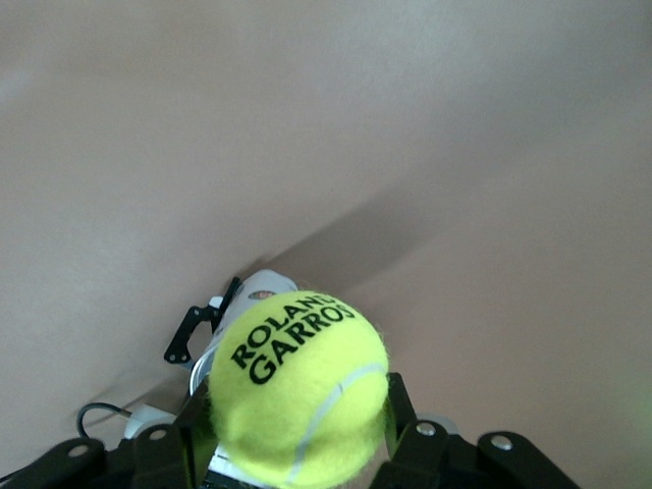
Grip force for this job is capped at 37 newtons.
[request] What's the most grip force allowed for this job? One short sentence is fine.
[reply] The grip force is capped at 37 newtons.
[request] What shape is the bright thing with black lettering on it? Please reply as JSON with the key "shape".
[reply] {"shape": "sphere"}
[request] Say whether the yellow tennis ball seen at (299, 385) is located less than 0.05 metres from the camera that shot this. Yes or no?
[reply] No
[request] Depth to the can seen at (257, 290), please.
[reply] ~0.371 metres
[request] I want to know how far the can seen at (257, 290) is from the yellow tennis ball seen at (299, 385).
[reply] ~0.260 metres
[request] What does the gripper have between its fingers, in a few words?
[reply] A yellow tennis ball
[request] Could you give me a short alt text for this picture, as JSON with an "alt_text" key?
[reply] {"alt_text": "A yellow tennis ball with black Roland Garros lettering between black gripper fingers, above a plain pale surface"}
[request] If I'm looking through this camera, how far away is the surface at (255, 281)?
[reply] ~0.406 metres
